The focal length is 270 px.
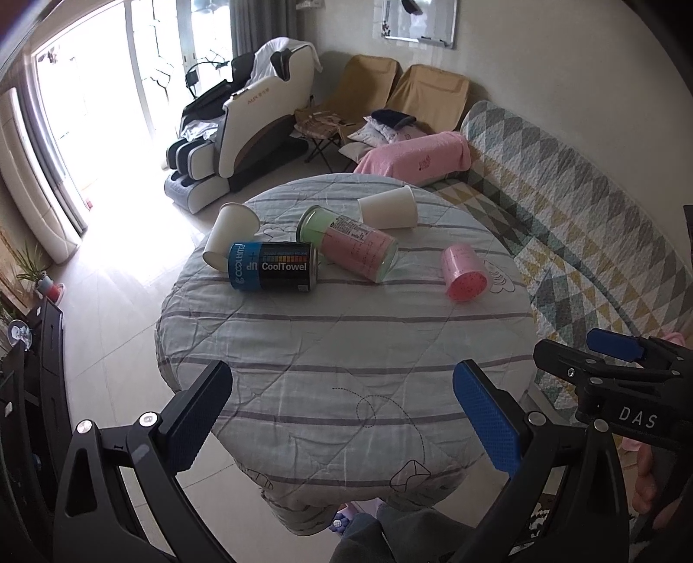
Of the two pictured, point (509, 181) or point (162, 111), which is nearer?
point (509, 181)

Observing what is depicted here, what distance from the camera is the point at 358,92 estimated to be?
1637 millimetres

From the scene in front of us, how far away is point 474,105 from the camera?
1.044m

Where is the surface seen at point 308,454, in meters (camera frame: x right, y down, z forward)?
(-0.033, 0.177, 0.237)

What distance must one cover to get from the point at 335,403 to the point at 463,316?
20.8 centimetres

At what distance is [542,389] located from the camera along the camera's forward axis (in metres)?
0.706

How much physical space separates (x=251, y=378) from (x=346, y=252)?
0.199 meters

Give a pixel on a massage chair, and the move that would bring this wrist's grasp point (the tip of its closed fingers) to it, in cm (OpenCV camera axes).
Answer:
(243,130), offset (-62.2, -102.3, 129.4)

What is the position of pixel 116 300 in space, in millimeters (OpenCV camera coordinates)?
(-1350, 96, 1187)

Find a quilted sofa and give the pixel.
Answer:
(585, 225)

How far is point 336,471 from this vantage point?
227 mm

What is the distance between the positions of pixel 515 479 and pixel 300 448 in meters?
0.249

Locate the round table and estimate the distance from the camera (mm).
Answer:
[347,355], 310 mm

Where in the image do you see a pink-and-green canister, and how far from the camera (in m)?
[349,243], 0.345 m

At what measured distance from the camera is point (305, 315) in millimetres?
342

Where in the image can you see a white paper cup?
(390, 208)

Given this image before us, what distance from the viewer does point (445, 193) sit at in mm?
1118

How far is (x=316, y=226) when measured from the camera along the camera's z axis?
362mm

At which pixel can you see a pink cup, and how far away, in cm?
(464, 273), 31.4 cm

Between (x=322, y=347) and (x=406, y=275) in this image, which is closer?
(x=322, y=347)

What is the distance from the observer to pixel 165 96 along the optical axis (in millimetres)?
1639

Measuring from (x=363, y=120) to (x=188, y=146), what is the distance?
1234 mm

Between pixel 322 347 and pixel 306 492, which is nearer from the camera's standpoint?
pixel 306 492
